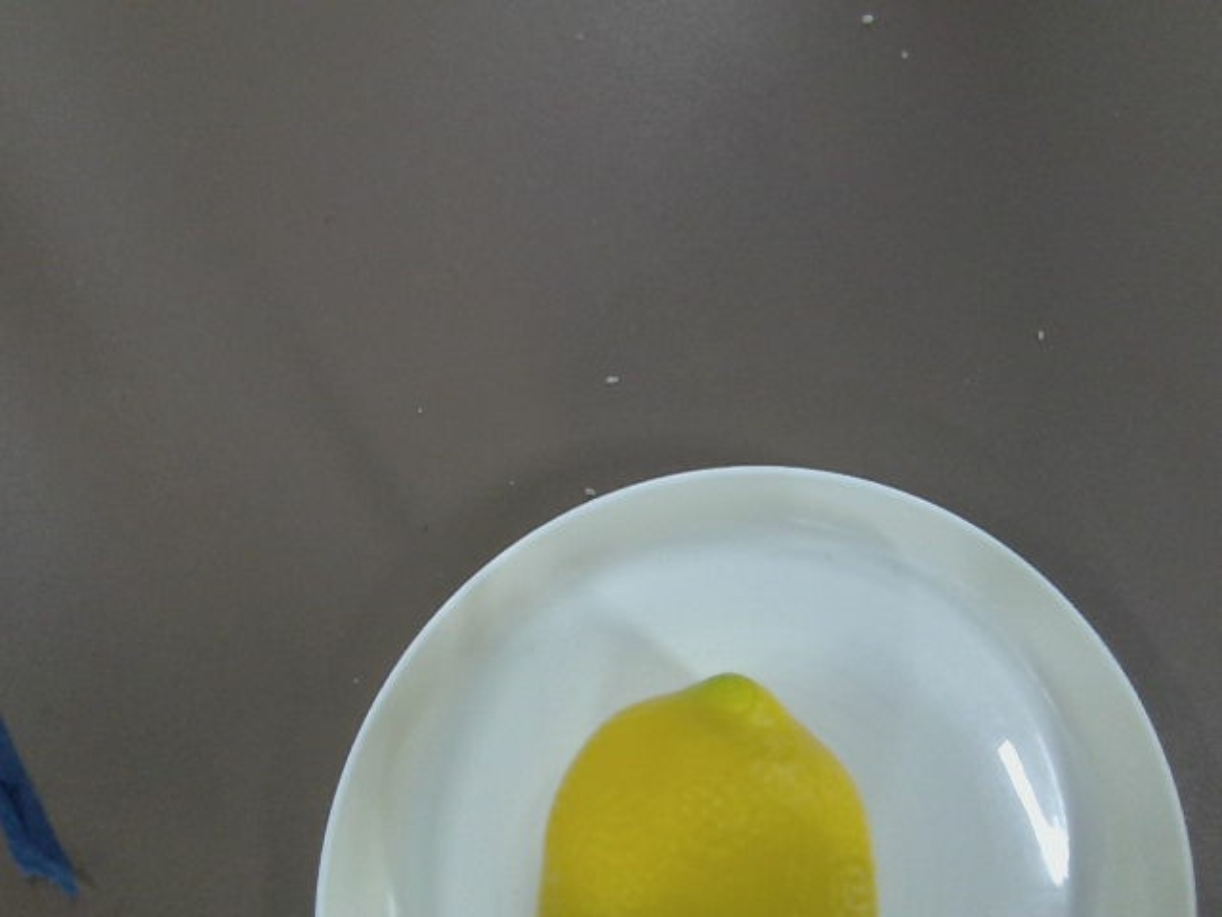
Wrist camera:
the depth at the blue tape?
19.3 centimetres.
